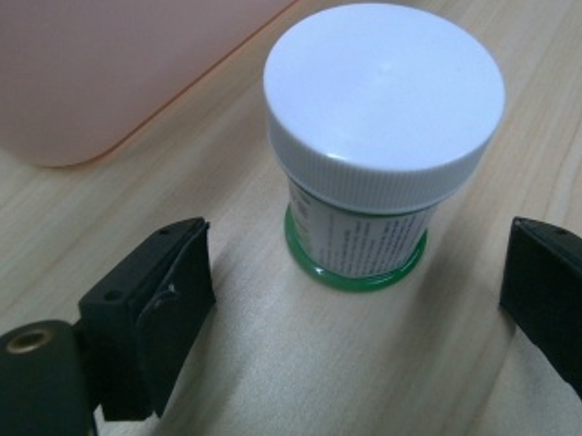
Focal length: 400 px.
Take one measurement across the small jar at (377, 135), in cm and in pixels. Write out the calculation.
True size ≈ 3.7 cm
Edge pixels: (280, 162), (504, 102)
Apparent size = √((504 - 280)² + (162 - 102)²) = 232 px
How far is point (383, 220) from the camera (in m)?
0.069
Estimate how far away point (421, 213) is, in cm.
7.1
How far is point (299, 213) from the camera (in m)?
0.083
